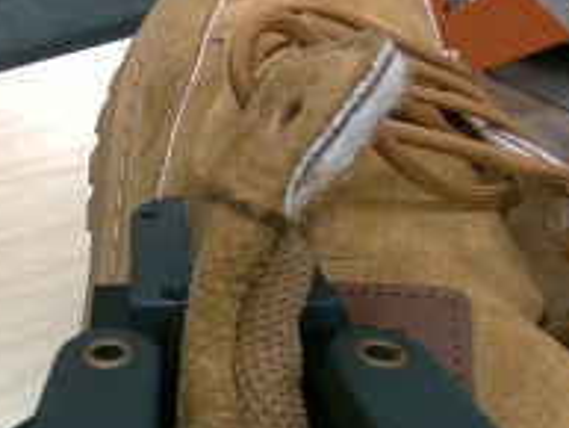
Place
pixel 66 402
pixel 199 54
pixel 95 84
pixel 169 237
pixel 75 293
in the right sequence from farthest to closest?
pixel 95 84 > pixel 75 293 > pixel 199 54 > pixel 169 237 > pixel 66 402

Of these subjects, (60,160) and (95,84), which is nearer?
(60,160)

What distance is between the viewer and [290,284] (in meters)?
0.08

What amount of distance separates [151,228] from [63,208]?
0.31 metres

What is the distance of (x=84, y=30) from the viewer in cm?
141.8

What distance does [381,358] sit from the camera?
76 millimetres

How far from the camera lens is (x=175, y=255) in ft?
0.29

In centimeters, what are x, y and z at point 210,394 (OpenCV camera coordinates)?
(-0.9, 2.1, 7.3)

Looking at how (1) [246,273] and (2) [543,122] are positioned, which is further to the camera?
(2) [543,122]

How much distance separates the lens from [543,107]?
37.9cm

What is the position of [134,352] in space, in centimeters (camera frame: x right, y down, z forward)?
(-1.7, 1.6, 7.0)

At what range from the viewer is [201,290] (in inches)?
3.13

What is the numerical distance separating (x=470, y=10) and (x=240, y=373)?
0.869 ft

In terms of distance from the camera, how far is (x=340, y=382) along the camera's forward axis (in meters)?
0.07

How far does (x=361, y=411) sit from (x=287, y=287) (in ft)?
0.07

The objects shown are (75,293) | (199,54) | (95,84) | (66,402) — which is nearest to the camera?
(66,402)

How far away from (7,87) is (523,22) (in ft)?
1.11

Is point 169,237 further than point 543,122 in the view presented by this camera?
No

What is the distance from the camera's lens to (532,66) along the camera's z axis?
17.19 inches

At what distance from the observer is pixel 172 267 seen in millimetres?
86

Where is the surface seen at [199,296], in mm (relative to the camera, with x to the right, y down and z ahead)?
(-11, 10, 79)

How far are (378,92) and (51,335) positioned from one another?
0.987ft

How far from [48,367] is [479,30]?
266 millimetres
